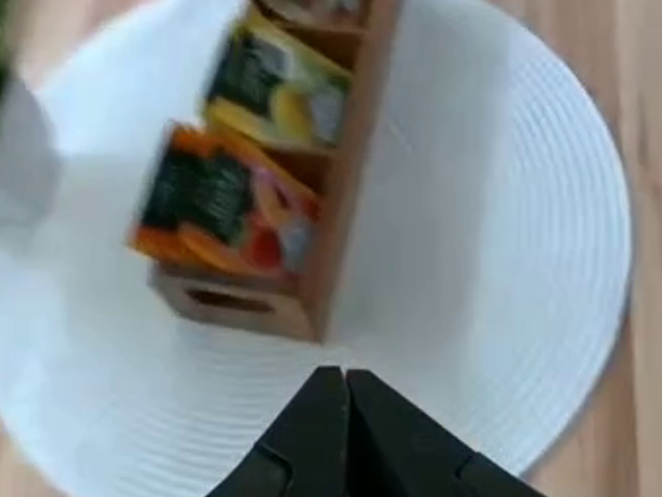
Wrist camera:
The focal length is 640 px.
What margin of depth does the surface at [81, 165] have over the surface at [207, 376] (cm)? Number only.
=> 6.4
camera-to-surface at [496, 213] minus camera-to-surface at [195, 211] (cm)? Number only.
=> 6.1
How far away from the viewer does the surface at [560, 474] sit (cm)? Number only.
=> 28.8
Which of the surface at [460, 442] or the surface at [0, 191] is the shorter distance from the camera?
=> surface at [460, 442]
